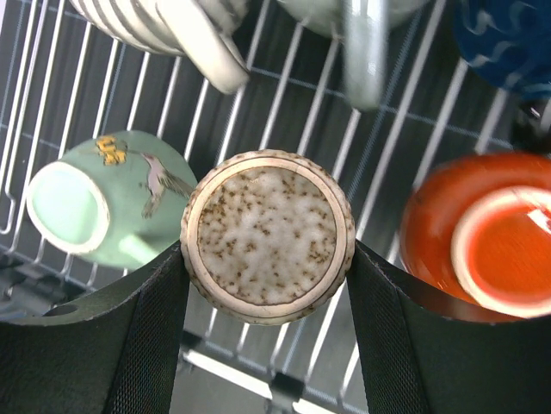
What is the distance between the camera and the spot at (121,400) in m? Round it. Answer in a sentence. The distance from the camera to the spot at (121,400) is 0.08 m.
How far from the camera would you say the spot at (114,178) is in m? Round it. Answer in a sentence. The spot at (114,178) sits 0.17 m from the camera.
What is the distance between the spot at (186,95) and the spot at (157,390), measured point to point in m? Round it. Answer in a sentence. Measured point to point, the spot at (186,95) and the spot at (157,390) are 0.21 m apart.
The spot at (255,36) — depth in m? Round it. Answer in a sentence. The estimated depth of the spot at (255,36) from the camera is 0.25 m.
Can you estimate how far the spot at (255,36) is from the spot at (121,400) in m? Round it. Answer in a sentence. The direct distance between the spot at (121,400) and the spot at (255,36) works out to 0.24 m.
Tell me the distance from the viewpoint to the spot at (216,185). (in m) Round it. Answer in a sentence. The picture puts the spot at (216,185) at a depth of 0.13 m.
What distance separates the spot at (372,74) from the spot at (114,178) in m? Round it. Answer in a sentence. Taking depth into account, the spot at (372,74) and the spot at (114,178) are 0.13 m apart.
